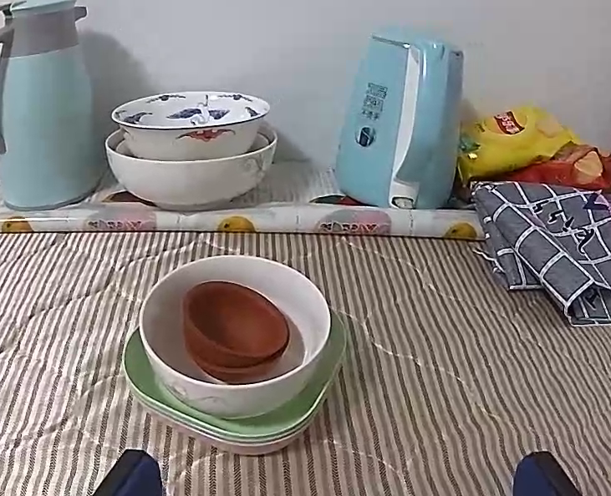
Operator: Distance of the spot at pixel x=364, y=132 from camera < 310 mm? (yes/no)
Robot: No.
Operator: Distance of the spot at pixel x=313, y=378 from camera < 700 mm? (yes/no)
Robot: Yes.
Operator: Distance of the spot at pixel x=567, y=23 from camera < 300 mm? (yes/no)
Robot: No.
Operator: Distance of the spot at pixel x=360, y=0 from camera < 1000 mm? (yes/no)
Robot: Yes.
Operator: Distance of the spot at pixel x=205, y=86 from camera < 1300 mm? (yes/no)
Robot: Yes.
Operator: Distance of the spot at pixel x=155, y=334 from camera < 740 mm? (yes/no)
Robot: Yes.
